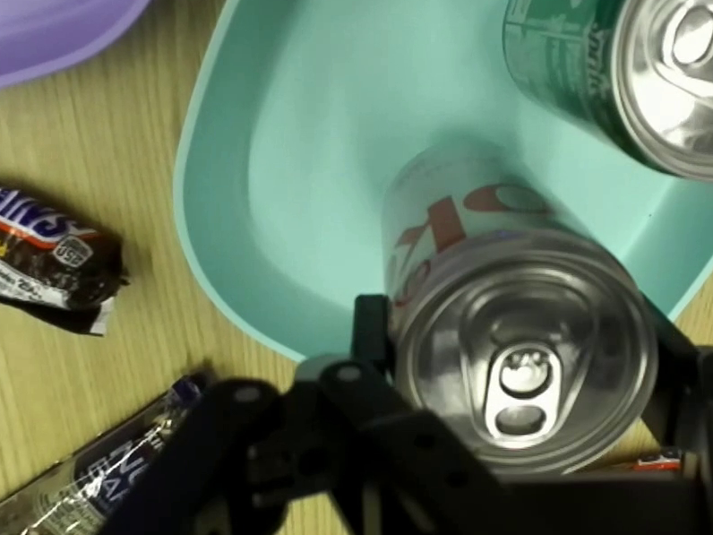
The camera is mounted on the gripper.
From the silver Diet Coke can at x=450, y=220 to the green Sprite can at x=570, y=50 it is 4.8 centimetres.
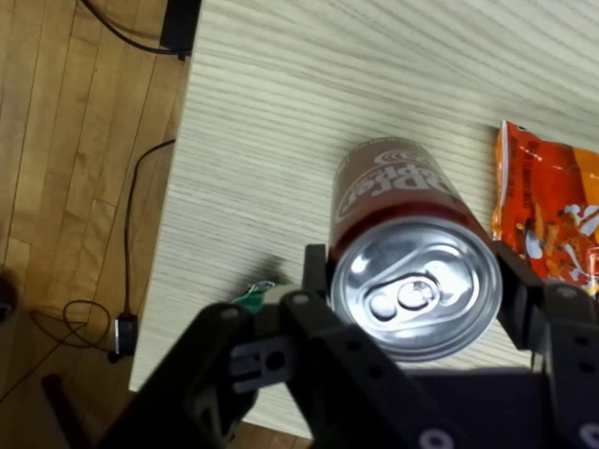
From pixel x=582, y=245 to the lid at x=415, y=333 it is 11.9 centimetres.
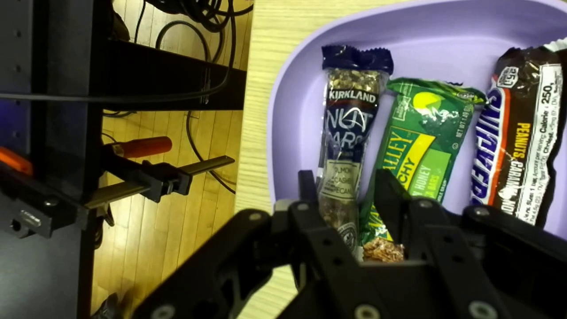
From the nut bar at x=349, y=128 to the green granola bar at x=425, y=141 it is 4.3 centimetres.
